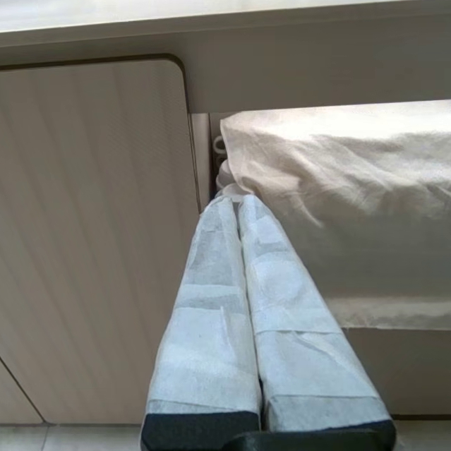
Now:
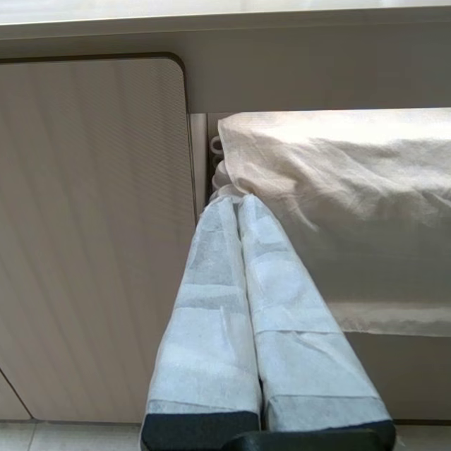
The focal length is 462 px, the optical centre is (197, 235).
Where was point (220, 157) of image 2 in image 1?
[223, 157]
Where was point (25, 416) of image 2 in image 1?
[37, 419]
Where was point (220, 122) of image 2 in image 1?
[222, 121]
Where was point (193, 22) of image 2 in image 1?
[191, 23]
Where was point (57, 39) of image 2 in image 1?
[57, 45]
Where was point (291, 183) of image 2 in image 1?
[294, 180]
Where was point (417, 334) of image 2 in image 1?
[426, 329]
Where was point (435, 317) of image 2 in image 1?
[443, 311]
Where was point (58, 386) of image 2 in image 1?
[68, 389]
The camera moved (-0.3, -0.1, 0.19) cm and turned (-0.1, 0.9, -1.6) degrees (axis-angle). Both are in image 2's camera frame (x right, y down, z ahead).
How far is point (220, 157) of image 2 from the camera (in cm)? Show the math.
Match in image 1: (223, 157)
Lens distortion: small
Corrected for the turn = (223, 157) rotated by (0.1, -0.9, 1.6) degrees = (218, 157)
Disparity in x = 218 - 220 = -2 px, too small to triangulate
Depth by eye: about 84.5 cm
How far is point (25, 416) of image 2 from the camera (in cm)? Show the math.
Match in image 1: (37, 419)
Lens distortion: small
Corrected for the turn = (37, 419) rotated by (0.1, -0.9, 1.6) degrees = (24, 414)
Disparity in y = 414 - 416 = -2 px, too small to triangulate
Depth by eye: about 105.2 cm
